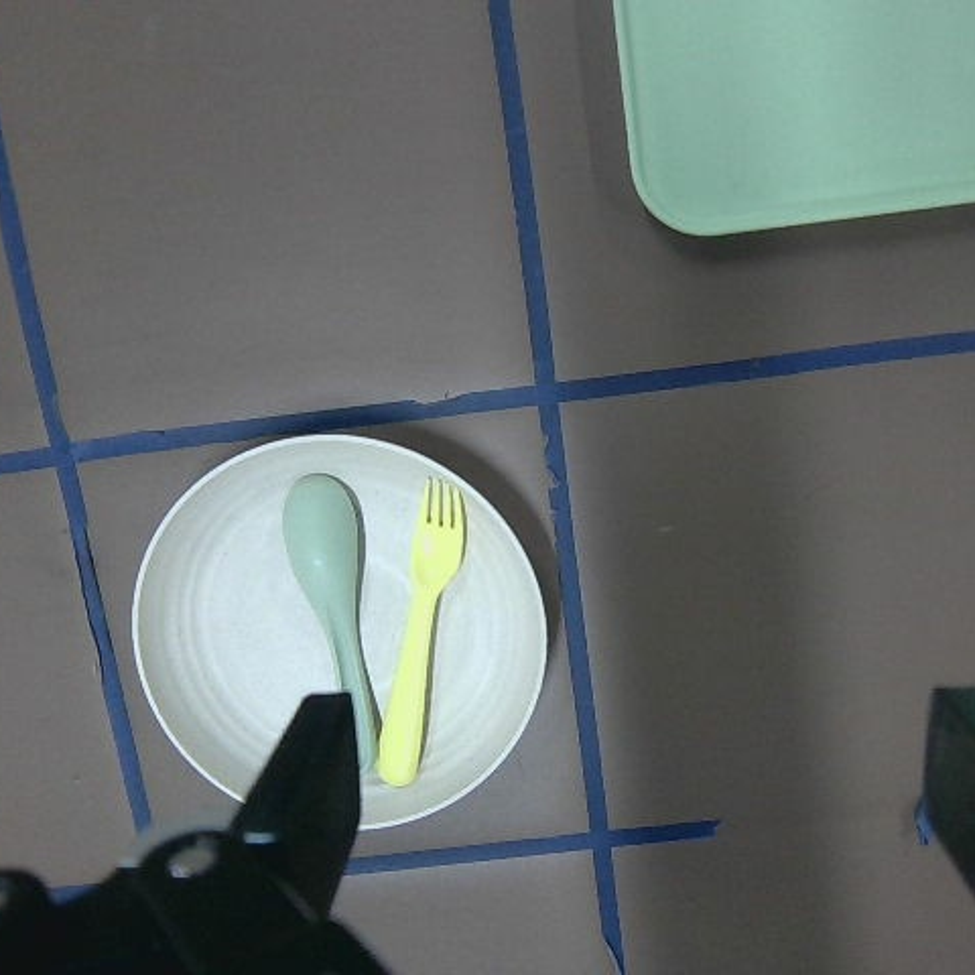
To line the gripper up with the plate located at 208,648, it needs to move 19.9 cm left.
Along where the gripper points, the separation between its tips and the plate located at 208,648 is 29.3 cm.
